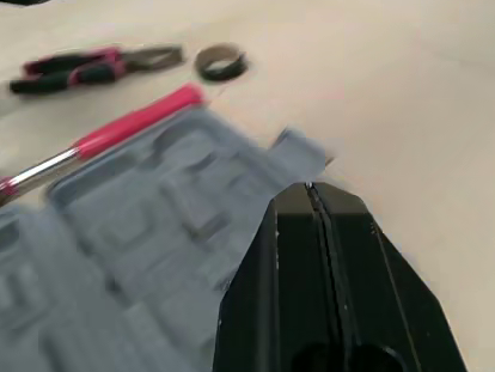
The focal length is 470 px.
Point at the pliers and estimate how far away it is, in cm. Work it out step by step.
Location: (95, 65)
Edges: (11, 81), (181, 51)
Size in the image = sqrt((181 - 11)**2 + (81 - 51)**2) = 173 px
Physical size ~ 15.9 cm
Distance from the camera = focal length * physical size / size in the image = 470 * 15.9 / 173 = 43.2 cm
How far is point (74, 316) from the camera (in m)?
0.222
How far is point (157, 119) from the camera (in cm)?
34.8
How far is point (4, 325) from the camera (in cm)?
23.0
